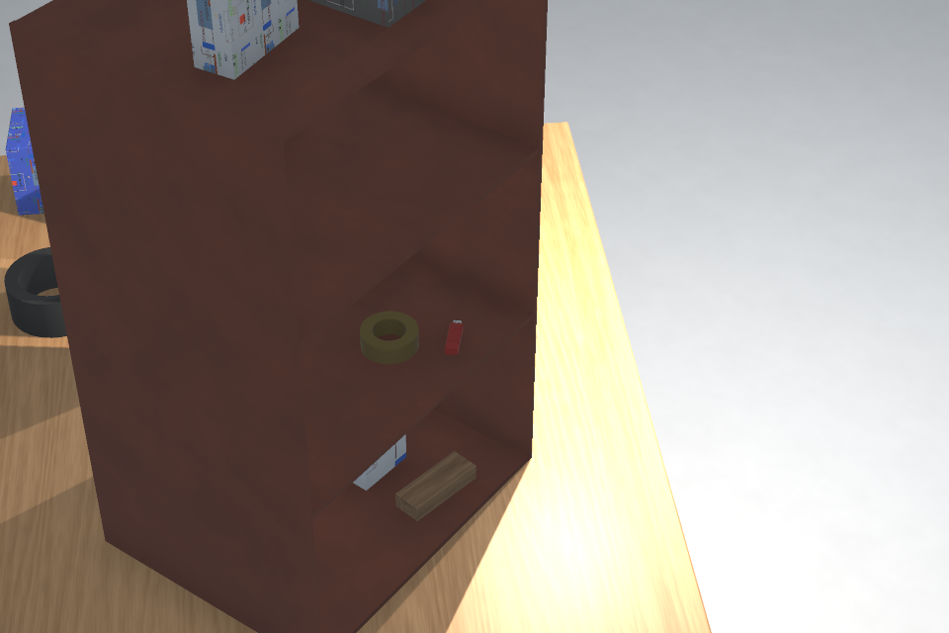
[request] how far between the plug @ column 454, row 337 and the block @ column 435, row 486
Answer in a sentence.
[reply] A string stretched from the plug @ column 454, row 337 to the block @ column 435, row 486 would measure 0.18 m.
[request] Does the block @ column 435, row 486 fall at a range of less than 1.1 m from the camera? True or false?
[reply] False.
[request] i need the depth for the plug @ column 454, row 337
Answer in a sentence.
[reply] In camera coordinates, the plug @ column 454, row 337 has a depth of 1.65 m.
